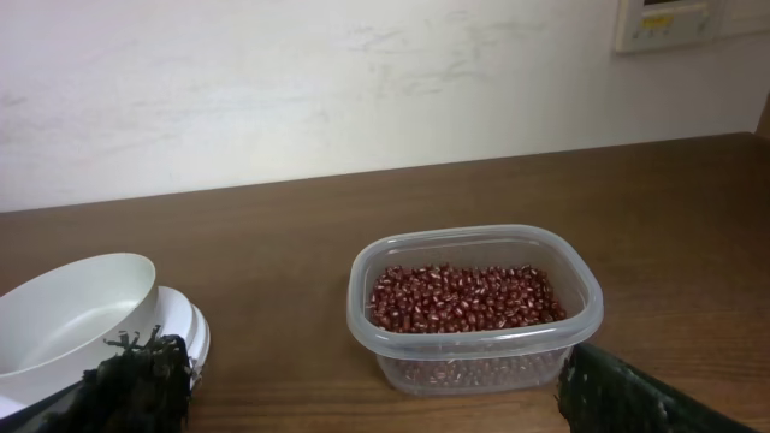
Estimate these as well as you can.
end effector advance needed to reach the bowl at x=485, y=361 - 11cm
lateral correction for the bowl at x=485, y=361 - Right
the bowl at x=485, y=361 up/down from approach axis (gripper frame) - 11cm down
